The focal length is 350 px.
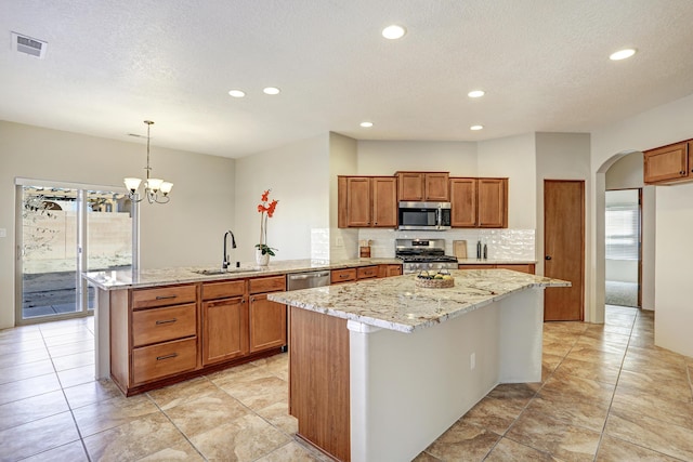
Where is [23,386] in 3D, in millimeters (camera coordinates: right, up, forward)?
(-2693, -1299, 2951)

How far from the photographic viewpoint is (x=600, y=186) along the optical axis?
4973mm

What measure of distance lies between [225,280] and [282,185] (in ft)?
9.17

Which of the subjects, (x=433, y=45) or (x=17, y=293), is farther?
(x=17, y=293)

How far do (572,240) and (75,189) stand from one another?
7.32 metres

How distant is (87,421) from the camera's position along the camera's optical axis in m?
2.43

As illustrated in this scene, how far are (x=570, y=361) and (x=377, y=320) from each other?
9.54ft

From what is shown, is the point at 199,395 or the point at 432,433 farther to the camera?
the point at 199,395

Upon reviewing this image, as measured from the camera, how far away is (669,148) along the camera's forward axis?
12.0 ft

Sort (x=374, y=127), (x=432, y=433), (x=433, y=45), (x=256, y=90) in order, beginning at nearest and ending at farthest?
(x=432, y=433) → (x=433, y=45) → (x=256, y=90) → (x=374, y=127)

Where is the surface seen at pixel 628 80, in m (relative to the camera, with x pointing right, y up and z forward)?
(2.66, 1.42, 3.33)

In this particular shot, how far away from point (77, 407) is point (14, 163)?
3887 millimetres

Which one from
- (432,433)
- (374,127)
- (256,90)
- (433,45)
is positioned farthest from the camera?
(374,127)

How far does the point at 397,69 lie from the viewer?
3086mm

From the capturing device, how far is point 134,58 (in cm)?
290

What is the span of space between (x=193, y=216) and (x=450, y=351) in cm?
538

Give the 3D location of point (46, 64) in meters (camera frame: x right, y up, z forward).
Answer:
(-2.54, 1.41, 2.99)

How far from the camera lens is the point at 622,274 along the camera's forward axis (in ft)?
23.9

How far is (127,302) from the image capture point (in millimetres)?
2754

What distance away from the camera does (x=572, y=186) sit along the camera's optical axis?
16.7 ft

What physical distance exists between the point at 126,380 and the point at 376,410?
7.13 ft

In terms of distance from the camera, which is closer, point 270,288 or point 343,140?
point 270,288

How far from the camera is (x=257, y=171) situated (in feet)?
21.0
